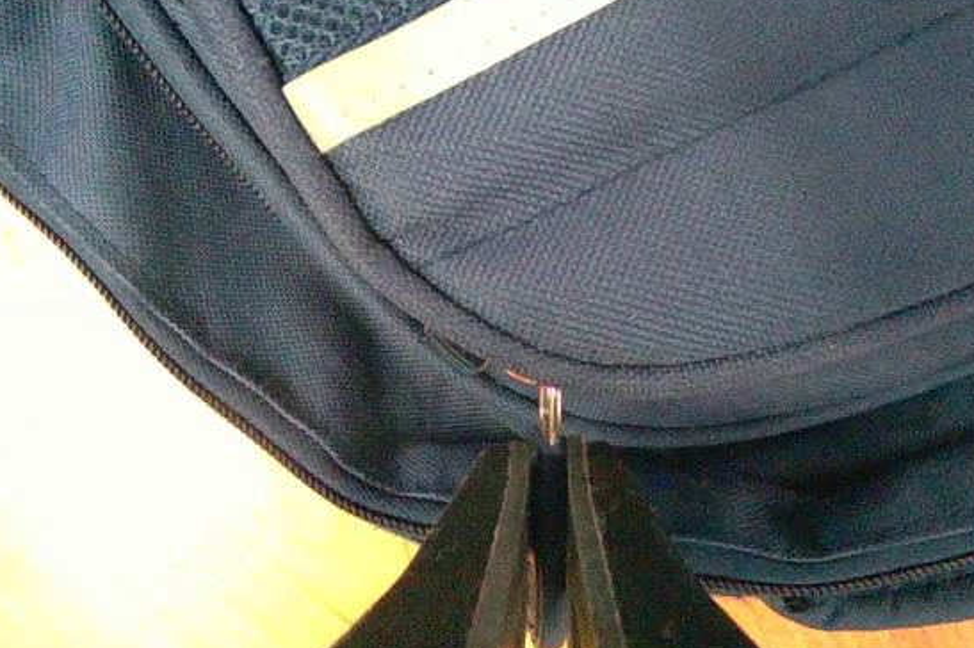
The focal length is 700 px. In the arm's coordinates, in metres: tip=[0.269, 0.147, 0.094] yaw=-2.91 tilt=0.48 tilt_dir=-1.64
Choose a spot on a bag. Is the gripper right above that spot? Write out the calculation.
Bag: at (689, 120)
Going straight down, the gripper lands at: (546, 477)
Error right in the image: about 0.018 m
Error up in the image: about 0.048 m
Image right, in the arm's axes = (cos(yaw), sin(yaw)) = (cos(-2.91), sin(-2.91)) = (-0.973, -0.230)
Image up, in the arm's axes = (-sin(yaw), cos(yaw)) = (0.230, -0.973)
Move = error right * image right + error up * image up = 0.018 * (-0.973, -0.230) + 0.048 * (0.230, -0.973) = (-0.006, -0.051) m
New position = tip + move = (0.269, 0.147) + (-0.006, -0.051) = (0.263, 0.096) m
Length of the move = sqrt((-0.006)^2 + (-0.051)^2) = 0.051 m
Lined up (within 0.02 m)? 0.051 >= 0.02, so no
